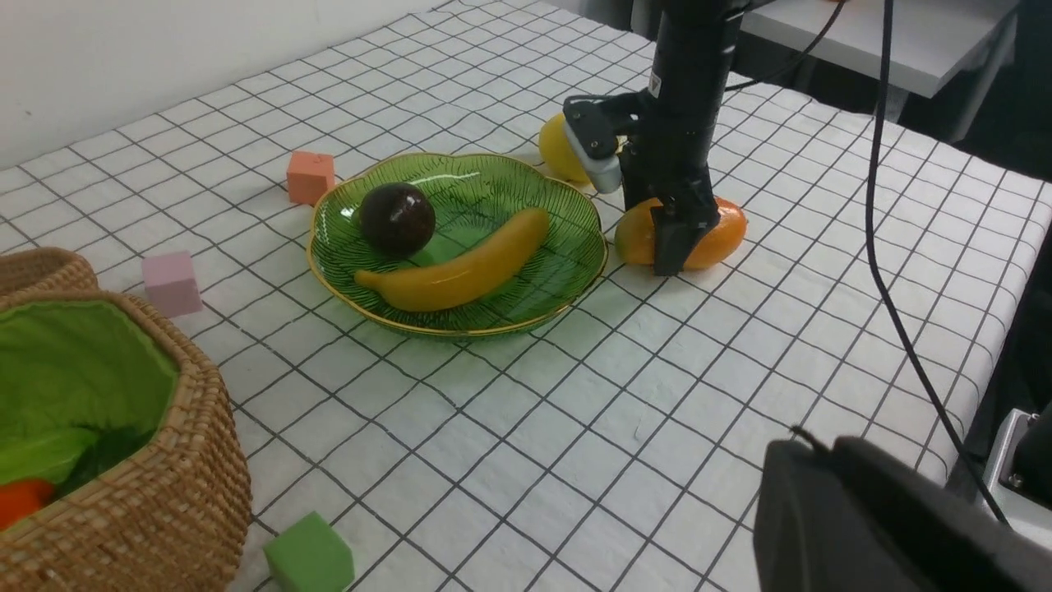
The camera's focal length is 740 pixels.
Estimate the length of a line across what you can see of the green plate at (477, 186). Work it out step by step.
True size ≈ 25.1 cm
Opposite edges: (309, 243), (606, 250)
Apparent size = √((606 - 309)² + (250 - 243)²) = 297 px
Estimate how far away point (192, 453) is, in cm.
35.4
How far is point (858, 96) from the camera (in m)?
1.267
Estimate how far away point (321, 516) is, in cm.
46.7
